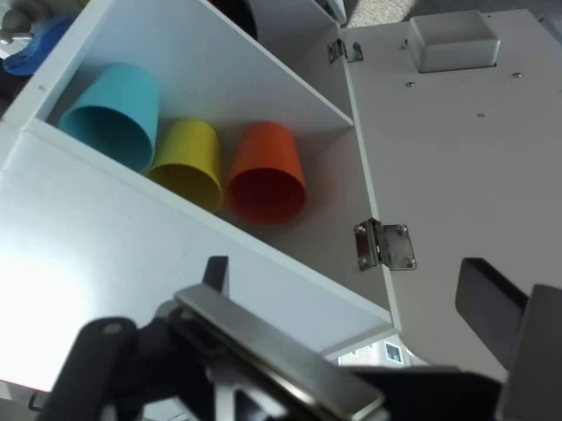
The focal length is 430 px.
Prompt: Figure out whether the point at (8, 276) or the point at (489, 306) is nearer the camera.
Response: the point at (489, 306)

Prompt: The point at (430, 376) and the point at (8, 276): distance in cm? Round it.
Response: roughly 24 centimetres

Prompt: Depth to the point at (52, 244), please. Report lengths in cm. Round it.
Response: roughly 22 centimetres

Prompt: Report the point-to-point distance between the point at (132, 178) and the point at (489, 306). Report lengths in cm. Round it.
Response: roughly 15 centimetres

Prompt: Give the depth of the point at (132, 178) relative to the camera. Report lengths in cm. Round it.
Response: roughly 20 centimetres

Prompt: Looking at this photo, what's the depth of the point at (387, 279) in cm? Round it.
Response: roughly 32 centimetres

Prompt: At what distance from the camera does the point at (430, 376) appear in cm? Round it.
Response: roughly 9 centimetres

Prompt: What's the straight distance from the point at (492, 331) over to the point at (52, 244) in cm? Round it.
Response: roughly 21 centimetres

